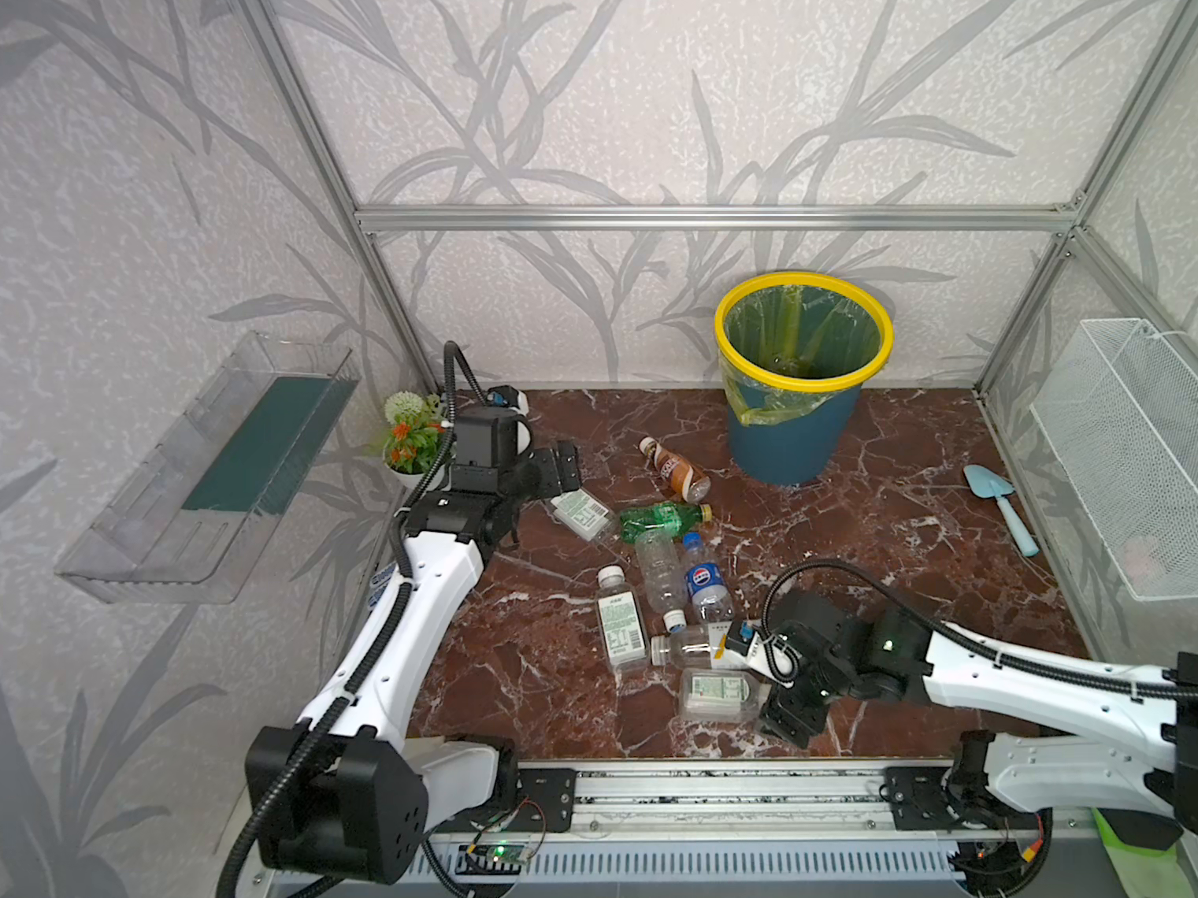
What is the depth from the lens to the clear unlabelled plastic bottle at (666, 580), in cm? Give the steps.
Edge pixels: (654, 528), (677, 631)
True size: about 17.0 cm
Apparent size = sqrt((677 - 654)^2 + (631 - 528)^2) = 106 px
Focal length: about 580 px
Distance = focal length * true size / apparent size = 580 * 17.0 / 106 = 93.0 cm
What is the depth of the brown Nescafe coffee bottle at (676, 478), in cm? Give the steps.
Edge pixels: (646, 457), (705, 499)
True size: about 13.8 cm
Apparent size = sqrt((705 - 646)^2 + (499 - 457)^2) = 72 px
Distance = focal length * true size / apparent size = 580 * 13.8 / 72 = 111.2 cm
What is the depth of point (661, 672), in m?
0.862
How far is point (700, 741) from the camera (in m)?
0.801
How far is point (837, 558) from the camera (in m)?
0.990
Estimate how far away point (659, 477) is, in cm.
106.8
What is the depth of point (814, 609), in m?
0.610
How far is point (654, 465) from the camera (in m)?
1.078
